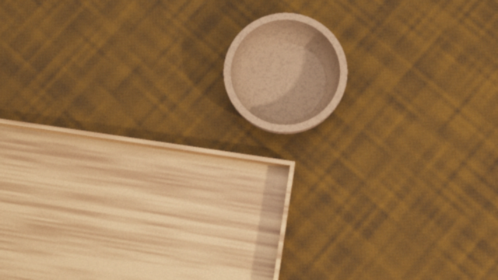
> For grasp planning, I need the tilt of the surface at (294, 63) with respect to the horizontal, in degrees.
0
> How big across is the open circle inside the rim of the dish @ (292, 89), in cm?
5.9
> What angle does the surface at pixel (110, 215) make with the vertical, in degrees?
90
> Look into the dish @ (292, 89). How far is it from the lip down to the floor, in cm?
2.0
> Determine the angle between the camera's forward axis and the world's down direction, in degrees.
11
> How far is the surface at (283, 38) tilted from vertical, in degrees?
36
